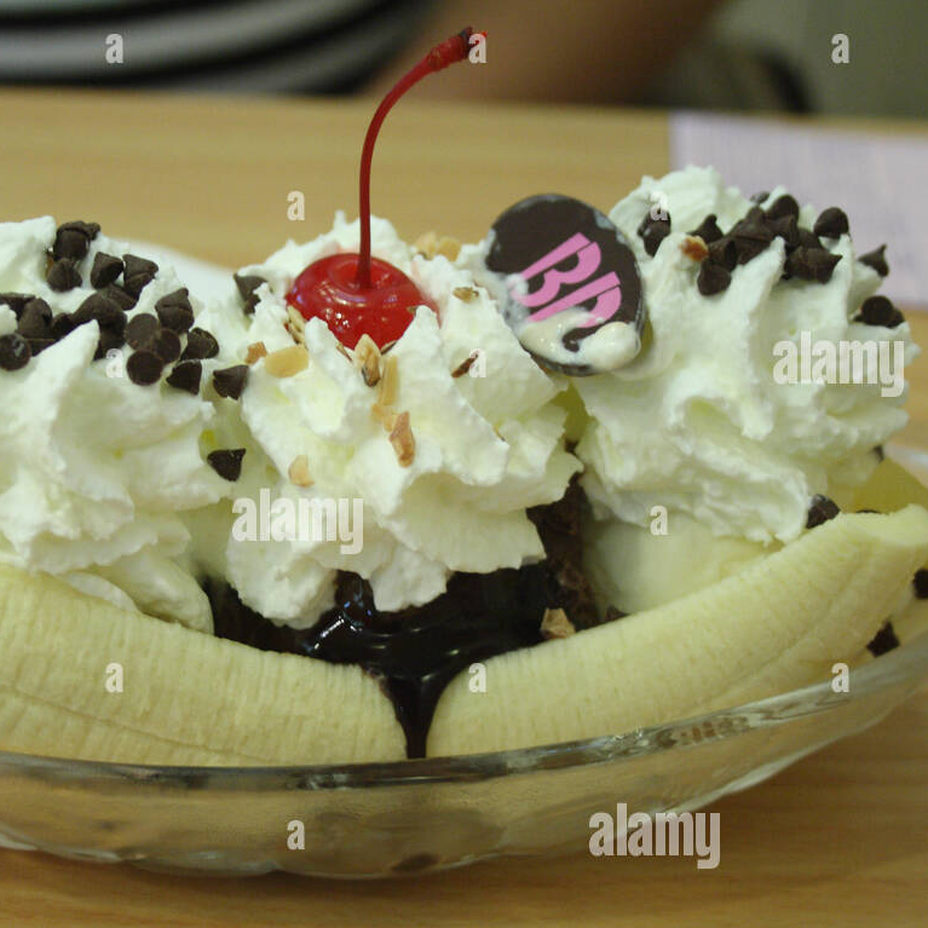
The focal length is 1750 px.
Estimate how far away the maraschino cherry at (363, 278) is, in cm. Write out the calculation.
Edge pixels: (485, 33), (336, 339)
True size ≈ 4.7 cm
Apparent size = √((485 − 336)² + (339 − 33)²) = 340 px
Distance = focal length × true size / apparent size = 1750 × 4.7 / 340 = 24.2 cm
